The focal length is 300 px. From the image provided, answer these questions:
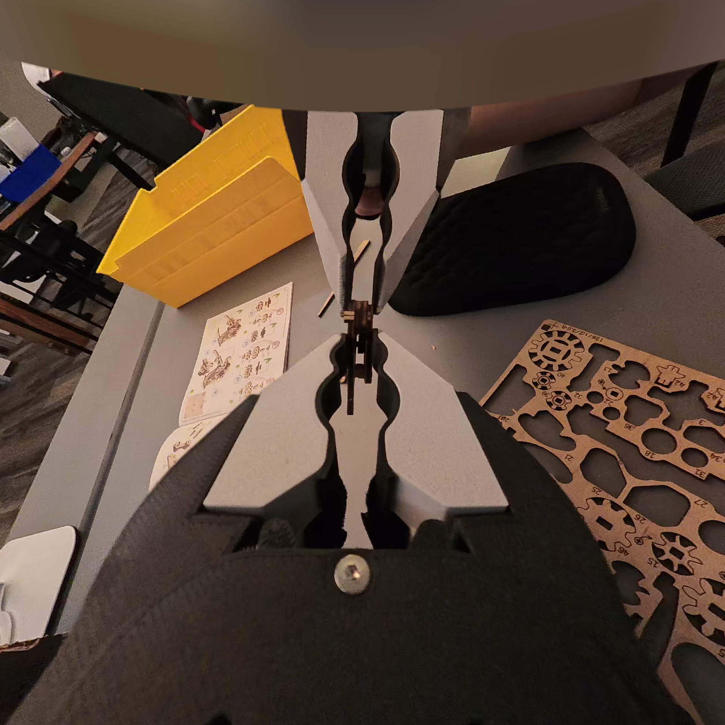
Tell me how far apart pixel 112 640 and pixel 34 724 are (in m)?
0.011

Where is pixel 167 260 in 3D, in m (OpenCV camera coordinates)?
(-0.251, -0.131, 0.392)

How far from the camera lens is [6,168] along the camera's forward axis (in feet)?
5.119

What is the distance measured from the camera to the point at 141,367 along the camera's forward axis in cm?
43.8

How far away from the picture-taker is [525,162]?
11.39 inches

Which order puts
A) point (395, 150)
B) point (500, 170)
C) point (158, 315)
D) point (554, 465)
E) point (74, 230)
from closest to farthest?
point (395, 150), point (554, 465), point (500, 170), point (158, 315), point (74, 230)

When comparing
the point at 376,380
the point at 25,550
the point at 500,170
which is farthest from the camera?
the point at 25,550

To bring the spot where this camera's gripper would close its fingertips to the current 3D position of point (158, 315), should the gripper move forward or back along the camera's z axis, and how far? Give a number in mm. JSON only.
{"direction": "forward", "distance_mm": 339}

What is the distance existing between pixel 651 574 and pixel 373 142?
25.3 centimetres

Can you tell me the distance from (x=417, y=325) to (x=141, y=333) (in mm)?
466

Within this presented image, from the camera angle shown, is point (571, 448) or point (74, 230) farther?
point (74, 230)

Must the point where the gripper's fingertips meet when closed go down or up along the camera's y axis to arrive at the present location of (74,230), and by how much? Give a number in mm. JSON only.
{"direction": "up", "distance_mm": 964}

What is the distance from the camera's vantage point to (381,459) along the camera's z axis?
7.5 cm

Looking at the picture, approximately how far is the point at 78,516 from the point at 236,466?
0.422m

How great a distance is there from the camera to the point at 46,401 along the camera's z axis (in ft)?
7.660

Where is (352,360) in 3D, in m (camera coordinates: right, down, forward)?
(-0.005, -0.001, 0.138)

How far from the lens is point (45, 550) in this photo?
1.087 feet

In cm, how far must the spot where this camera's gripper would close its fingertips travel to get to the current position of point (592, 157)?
27.4

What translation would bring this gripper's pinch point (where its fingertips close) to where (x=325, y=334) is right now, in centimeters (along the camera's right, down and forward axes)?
(-3.6, -1.3, 15.0)

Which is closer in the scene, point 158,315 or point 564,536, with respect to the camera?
point 564,536

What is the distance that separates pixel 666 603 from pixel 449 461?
14.8 centimetres

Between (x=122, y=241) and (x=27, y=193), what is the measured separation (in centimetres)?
202.4

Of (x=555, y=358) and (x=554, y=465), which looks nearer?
(x=554, y=465)

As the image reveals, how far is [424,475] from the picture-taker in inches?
2.76

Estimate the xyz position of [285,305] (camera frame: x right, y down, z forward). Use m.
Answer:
(-0.089, -0.066, 0.352)

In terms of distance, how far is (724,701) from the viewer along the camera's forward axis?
115mm

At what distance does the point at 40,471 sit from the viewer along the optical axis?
0.425m
